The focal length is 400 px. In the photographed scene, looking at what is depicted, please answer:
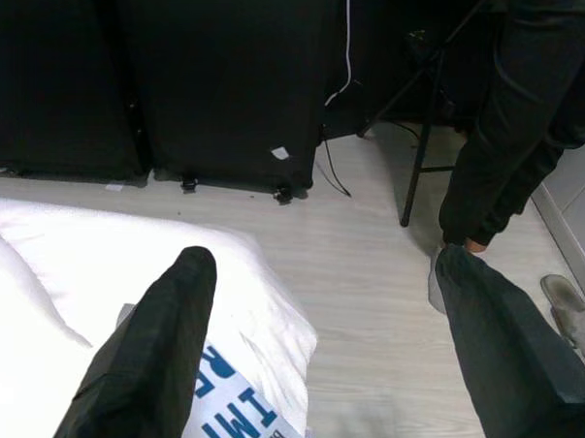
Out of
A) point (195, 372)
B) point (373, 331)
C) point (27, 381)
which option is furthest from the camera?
point (373, 331)

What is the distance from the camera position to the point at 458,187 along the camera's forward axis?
87.4 cm

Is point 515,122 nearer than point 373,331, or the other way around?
point 515,122

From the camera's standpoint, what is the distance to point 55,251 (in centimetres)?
43.6

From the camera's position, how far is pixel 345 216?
1.182m

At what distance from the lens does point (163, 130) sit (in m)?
1.010

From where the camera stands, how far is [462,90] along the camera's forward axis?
0.930m

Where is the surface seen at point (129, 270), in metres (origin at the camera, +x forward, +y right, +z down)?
(0.433, -0.177, 0.057)

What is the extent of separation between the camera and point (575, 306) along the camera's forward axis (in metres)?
1.016

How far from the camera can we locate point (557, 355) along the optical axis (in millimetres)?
66

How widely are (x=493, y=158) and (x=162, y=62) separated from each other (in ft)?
2.381

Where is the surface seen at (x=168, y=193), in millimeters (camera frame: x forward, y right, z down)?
(1167, -364, -75)

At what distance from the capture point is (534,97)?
2.177ft

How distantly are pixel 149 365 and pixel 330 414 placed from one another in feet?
2.790

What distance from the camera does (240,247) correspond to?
1.712 ft

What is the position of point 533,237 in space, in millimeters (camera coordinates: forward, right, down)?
(1198, 736, 58)

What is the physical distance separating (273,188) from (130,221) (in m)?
0.713

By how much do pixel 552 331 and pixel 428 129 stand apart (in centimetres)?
102.6

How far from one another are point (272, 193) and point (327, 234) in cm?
21.7

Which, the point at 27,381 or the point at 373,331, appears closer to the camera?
the point at 27,381

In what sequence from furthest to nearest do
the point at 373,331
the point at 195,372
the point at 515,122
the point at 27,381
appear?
the point at 373,331 > the point at 515,122 > the point at 27,381 > the point at 195,372

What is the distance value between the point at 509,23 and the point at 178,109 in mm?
714

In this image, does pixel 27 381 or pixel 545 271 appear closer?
pixel 27 381
